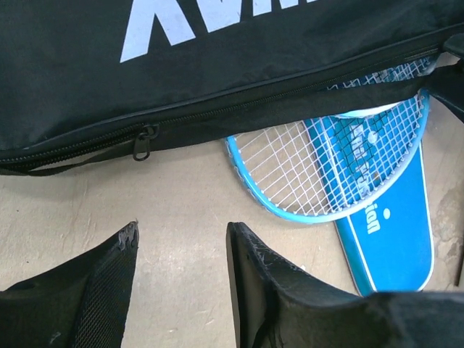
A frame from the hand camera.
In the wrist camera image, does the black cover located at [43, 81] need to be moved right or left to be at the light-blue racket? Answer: Right.
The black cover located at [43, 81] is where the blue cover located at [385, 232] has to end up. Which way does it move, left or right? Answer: Left.
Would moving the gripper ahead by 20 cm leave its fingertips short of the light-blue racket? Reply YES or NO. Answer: NO.
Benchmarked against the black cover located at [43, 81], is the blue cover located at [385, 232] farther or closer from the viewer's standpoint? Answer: Farther.
